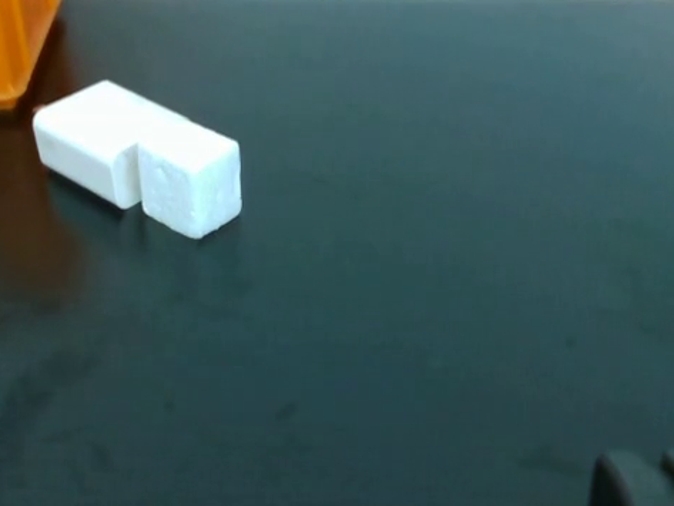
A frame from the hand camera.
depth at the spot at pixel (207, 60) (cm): 48.4
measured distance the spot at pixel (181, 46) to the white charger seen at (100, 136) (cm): 14.8
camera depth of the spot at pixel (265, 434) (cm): 28.0
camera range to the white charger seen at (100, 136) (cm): 36.5
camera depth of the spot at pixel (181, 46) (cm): 49.6
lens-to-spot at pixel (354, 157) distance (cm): 41.3
